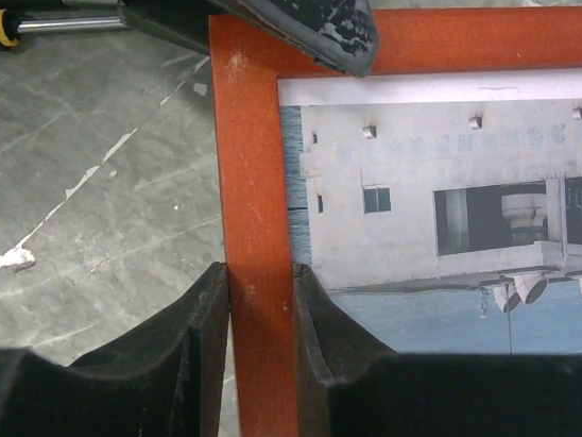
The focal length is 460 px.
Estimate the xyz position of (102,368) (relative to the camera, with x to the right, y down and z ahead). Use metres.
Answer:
(-0.028, 0.022, 0.068)

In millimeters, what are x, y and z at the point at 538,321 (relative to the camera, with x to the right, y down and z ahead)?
(90, 37, 169)

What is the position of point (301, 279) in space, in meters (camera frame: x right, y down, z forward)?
(0.003, 0.017, 0.128)

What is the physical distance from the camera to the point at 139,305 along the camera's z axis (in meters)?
0.231

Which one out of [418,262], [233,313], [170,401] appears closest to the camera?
[170,401]

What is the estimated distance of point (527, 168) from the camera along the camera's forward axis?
0.166 metres

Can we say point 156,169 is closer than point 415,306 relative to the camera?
No

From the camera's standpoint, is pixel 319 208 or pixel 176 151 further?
pixel 176 151

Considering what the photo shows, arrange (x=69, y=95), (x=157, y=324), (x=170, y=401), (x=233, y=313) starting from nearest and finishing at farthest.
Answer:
1. (x=170, y=401)
2. (x=157, y=324)
3. (x=233, y=313)
4. (x=69, y=95)

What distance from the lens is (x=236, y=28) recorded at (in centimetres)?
14.1

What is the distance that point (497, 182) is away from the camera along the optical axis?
16.5cm

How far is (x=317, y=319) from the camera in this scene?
9.7 centimetres

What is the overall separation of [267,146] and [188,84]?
10.8cm

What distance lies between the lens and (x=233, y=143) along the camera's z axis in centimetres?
14.1

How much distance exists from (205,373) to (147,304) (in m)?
0.145

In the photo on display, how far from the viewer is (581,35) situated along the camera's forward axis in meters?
0.162

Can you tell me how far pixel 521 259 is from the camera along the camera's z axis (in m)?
0.170

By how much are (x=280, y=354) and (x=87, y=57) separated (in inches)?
7.10

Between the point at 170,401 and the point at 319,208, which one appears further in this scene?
the point at 319,208

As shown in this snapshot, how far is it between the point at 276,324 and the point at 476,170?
0.286ft

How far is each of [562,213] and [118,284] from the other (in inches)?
7.86

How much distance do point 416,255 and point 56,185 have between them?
0.588 feet

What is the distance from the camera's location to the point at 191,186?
0.230 metres
